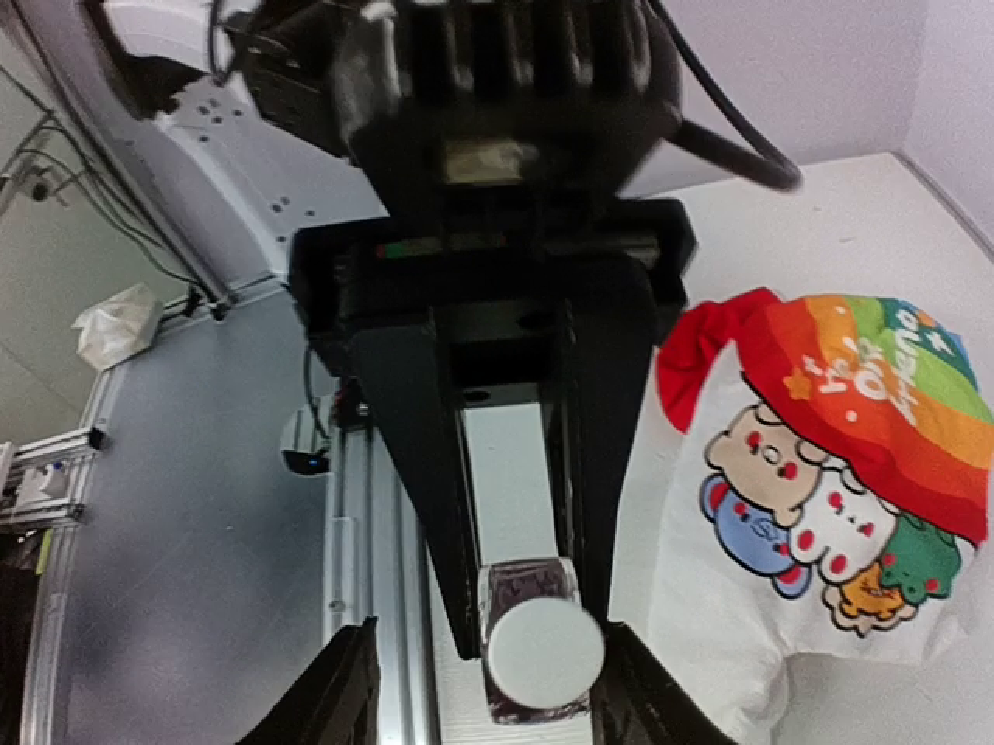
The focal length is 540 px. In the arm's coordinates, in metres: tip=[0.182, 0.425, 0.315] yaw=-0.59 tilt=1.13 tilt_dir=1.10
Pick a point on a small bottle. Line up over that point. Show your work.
Small bottle: at (544, 643)
Where the gripper would land: (594, 697)
Error right in the image ≈ 0.012 m, after correcting for the viewing angle (in raw pixels, the point is left of the landing spot)
Error up in the image ≈ -0.004 m
Image right, in the arm's axes = (cos(yaw), sin(yaw)) = (cos(-0.59), sin(-0.59)) = (0.831, -0.556)
Image up, in the arm's axes = (-sin(yaw), cos(yaw)) = (0.556, 0.831)
Move = error right * image right + error up * image up = 0.012 * (0.831, -0.556) + (-0.004) * (0.556, 0.831) = (0.008, -0.010) m
Goal = tip + move = (0.182, 0.425) + (0.008, -0.010) = (0.190, 0.415) m
Distance to move = sqrt(0.008^2 + (-0.010)^2) = 0.013 m
Lined up before moving (within 0.02 m)? 0.013 < 0.02, so yes
